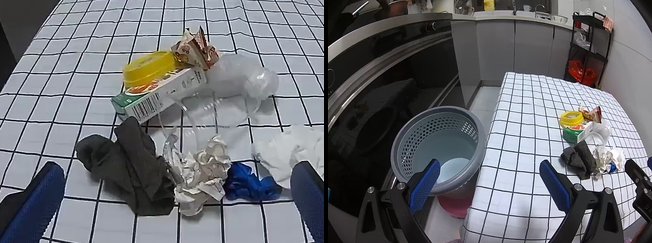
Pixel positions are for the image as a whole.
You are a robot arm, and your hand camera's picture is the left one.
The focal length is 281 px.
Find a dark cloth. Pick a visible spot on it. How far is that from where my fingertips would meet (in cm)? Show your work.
Where the fingertips would meet: at (180, 171), depth ≈ 12.9 cm
Dark cloth: at (130, 170), depth ≈ 23.7 cm
Ahead = object depth − fingertip depth = 23.7 − 12.9 = 10.8 cm
Right of the fingertips ≈ -4.2 cm
Down from the fingertips ≈ 3.1 cm
Straight-line distance = √(ahead² + right² + down²) = √(10.8² + (-4.2)² + 3.1²) = 12.0 cm
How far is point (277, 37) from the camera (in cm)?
44.5
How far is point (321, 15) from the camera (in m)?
0.506
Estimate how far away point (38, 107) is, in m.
0.335
